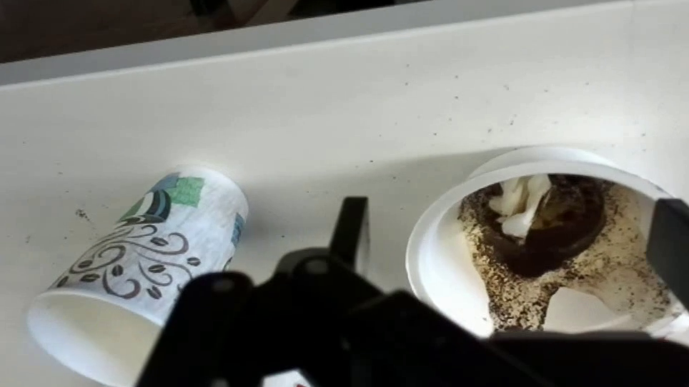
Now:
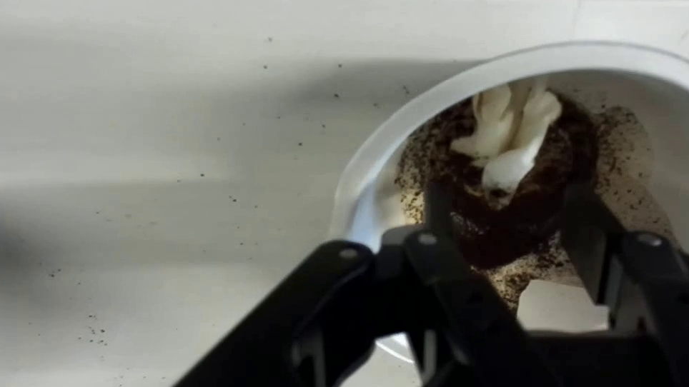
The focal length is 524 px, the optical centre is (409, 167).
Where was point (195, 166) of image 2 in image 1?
[366, 157]
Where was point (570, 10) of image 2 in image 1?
[627, 15]
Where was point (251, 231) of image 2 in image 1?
[407, 200]
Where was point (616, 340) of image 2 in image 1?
on the gripper
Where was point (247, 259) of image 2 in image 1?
[406, 221]
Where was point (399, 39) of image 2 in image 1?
[497, 54]
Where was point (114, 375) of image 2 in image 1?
hidden
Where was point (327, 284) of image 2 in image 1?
on the gripper
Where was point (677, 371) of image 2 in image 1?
on the gripper
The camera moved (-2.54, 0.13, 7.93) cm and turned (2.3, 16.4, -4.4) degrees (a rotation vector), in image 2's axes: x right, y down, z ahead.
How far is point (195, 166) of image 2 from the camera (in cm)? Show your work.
Same point in image 1: (366, 157)
Lens distortion: small
Without the rotation = (366, 157) rotated by (-2.3, -16.4, 4.4) degrees = (207, 169)
Shift in x = 207 - 195 = 12 px
Pixels from centre = 207 - 409 = -202 px
Depth = (focal length × move right - pixels from centre × move ahead) / shift = (524 × (-2.54) - (-202) × 7.93) / 12 = (-1330.96 - (-1601.86)) / 12 = 270.9 / 12 = 22.6 cm
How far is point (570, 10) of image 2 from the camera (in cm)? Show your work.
Same point in image 1: (627, 15)
Lens distortion: small
Without the rotation = (627, 15) rotated by (-2.3, -16.4, 4.4) degrees = (474, 58)
Shift in x = 474 - 570 = -96 px
Pixels from centre = 474 - 409 = 65 px
Depth = (focal length × move right - pixels from centre × move ahead) / shift = (524 × (-2.54) - 65 × 7.93) / (-96) = (-1330.96 - 515.45) / (-96) = -1846.41 / (-96) = 19.2 cm
